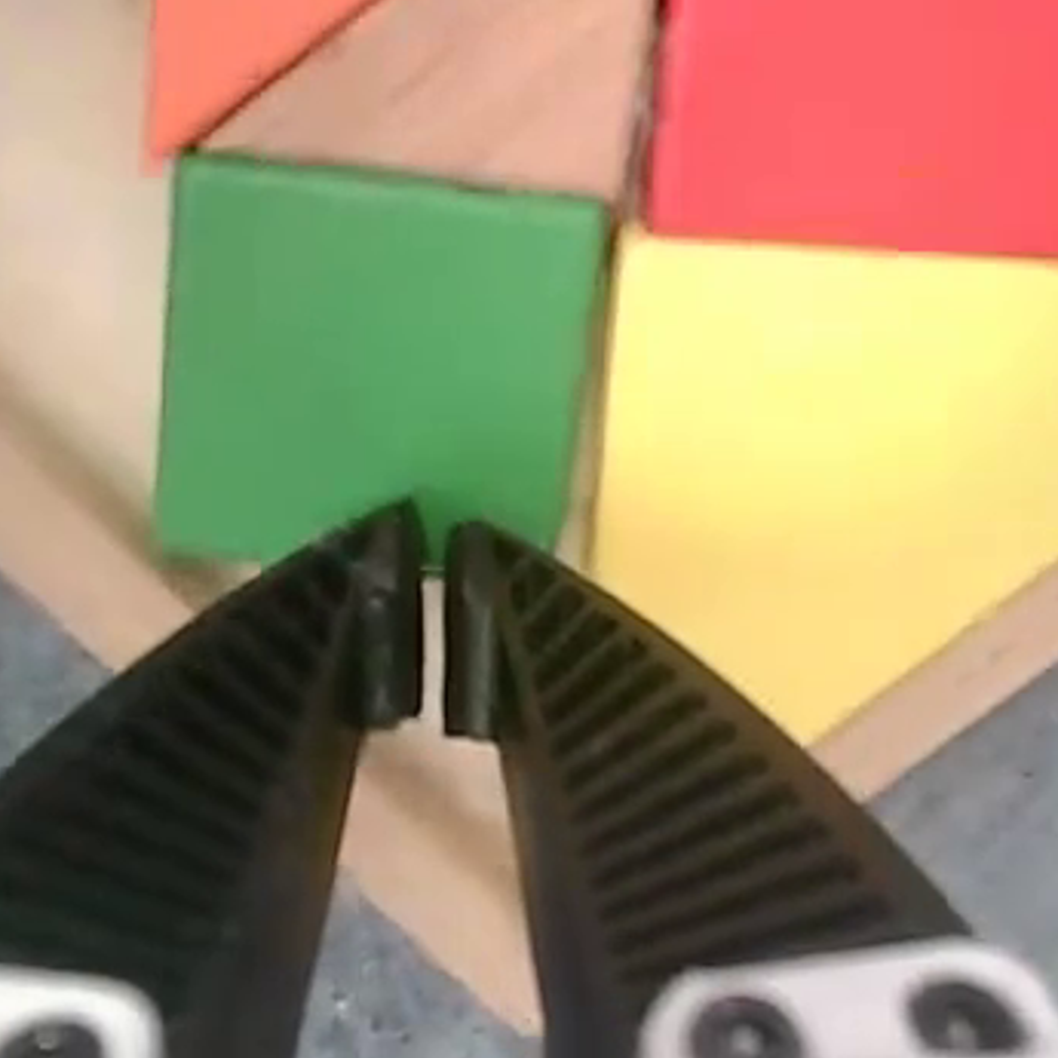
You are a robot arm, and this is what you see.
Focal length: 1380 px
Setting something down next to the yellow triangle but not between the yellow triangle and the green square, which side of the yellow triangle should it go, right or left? right
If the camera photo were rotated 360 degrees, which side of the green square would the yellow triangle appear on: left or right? right
